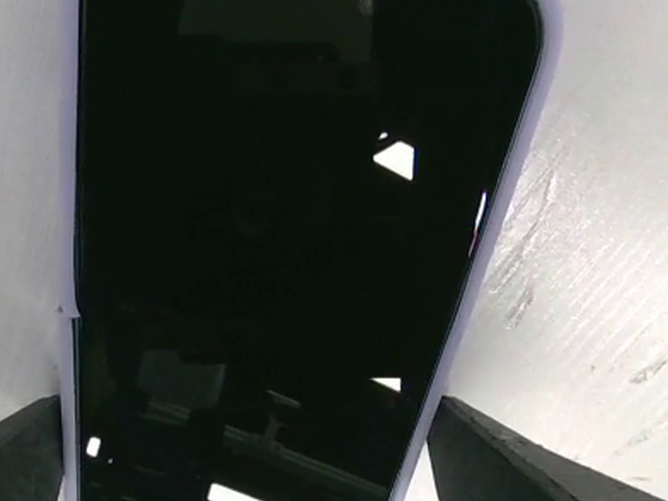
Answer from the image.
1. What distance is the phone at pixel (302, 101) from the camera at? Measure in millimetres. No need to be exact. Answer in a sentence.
It's roughly 109 mm from the lens.
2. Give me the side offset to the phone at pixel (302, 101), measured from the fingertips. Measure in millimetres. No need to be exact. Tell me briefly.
Just about 9 mm right.
